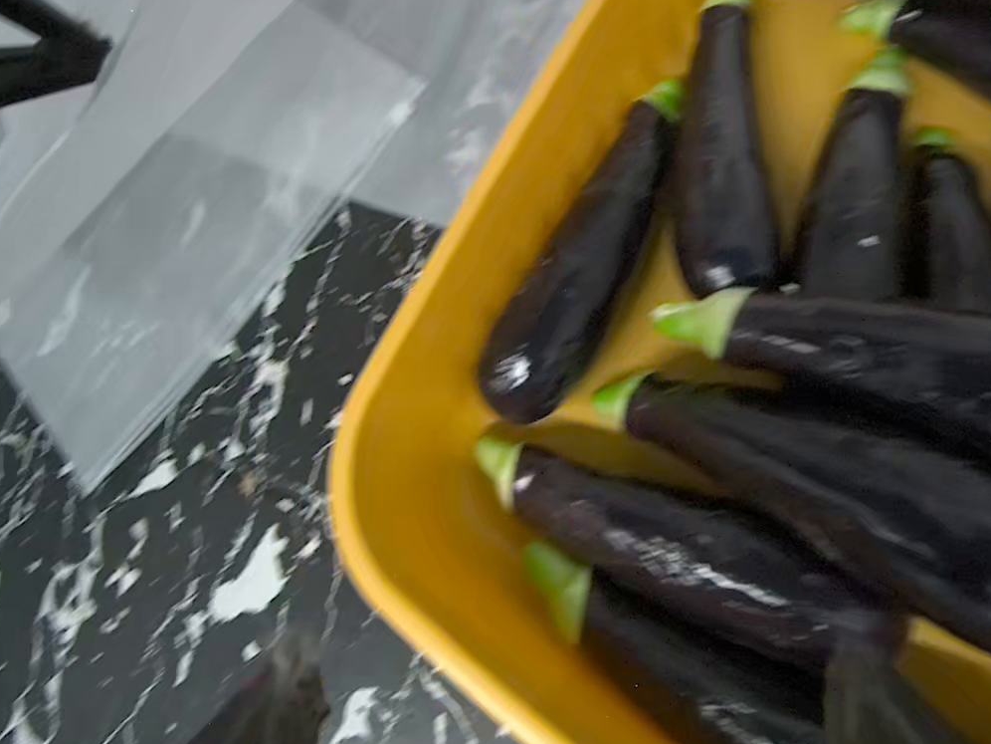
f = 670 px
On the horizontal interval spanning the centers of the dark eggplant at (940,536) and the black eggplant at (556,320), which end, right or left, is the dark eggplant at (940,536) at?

Right.

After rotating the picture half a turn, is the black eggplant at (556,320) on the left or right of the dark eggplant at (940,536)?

Right.

